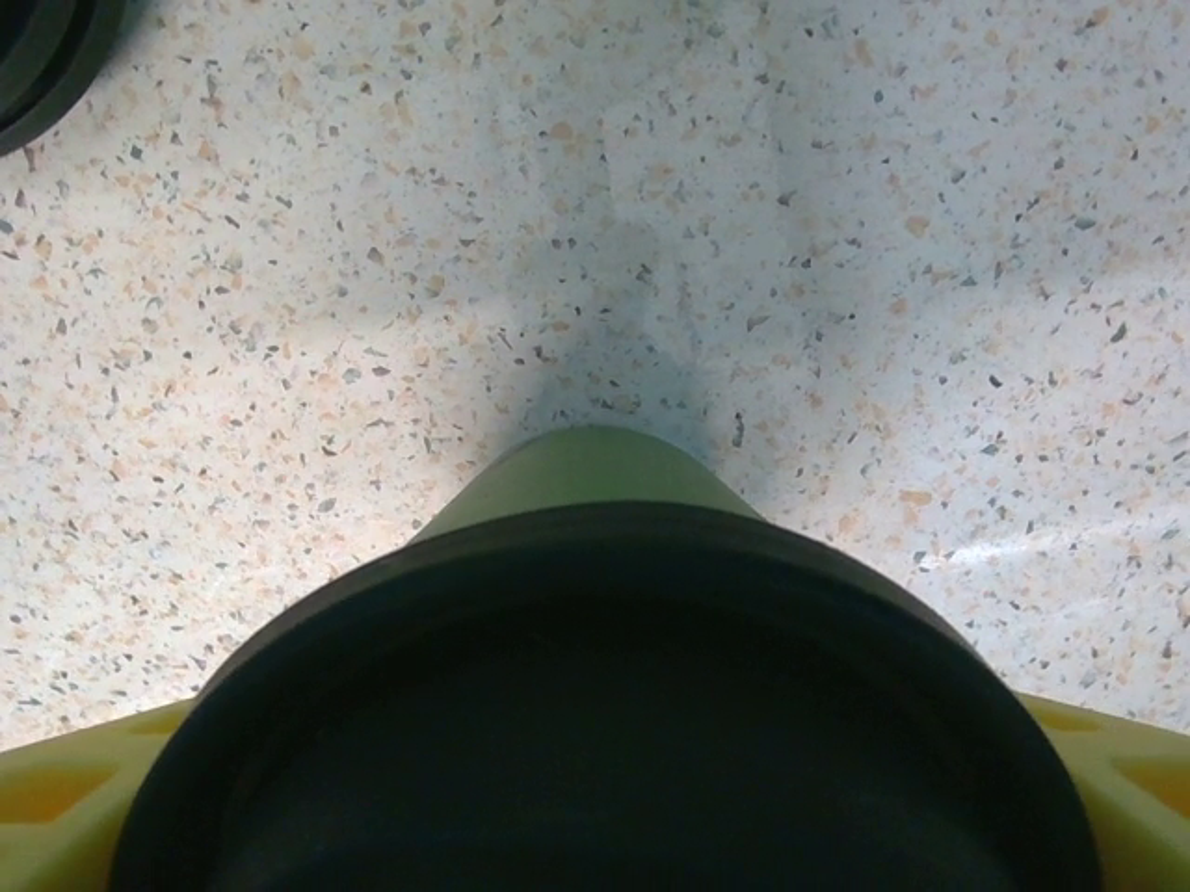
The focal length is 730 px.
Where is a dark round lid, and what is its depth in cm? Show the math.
Position in the image: (592, 695)
Edges: (201, 696), (1012, 696)
Apparent size = 1012 − 201 = 811 px
Real size ≈ 6.8 cm
Depth = focal length × real size / apparent size = 730 × 6.8 / 811 = 6.1 cm
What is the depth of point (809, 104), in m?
0.148
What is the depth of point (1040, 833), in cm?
6.6
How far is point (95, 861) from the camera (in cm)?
6.2
